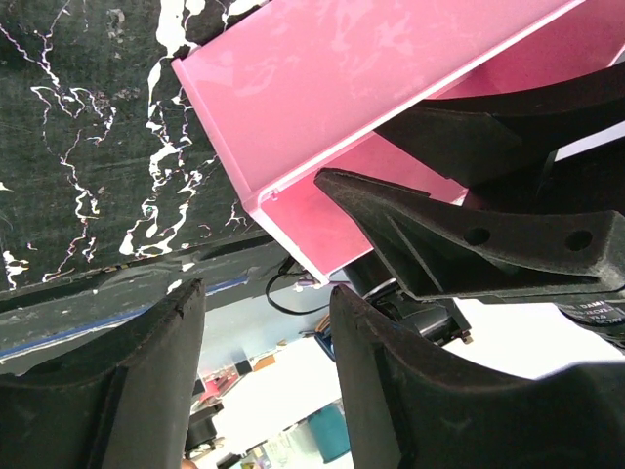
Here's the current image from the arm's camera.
### How much distance lies between the surface at (250, 406) and the surface at (182, 260), point to point?
About 206.4 centimetres apart.

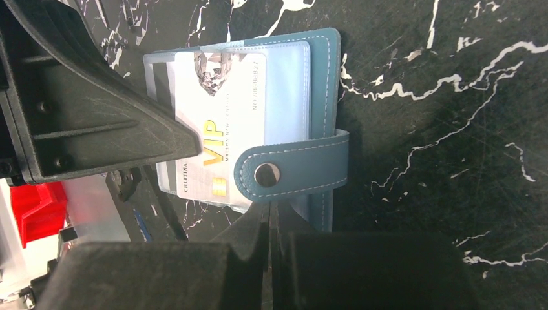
### How much distance lies between the surface at (80, 198) and the surface at (227, 186), point to point?
About 51.2 centimetres apart.

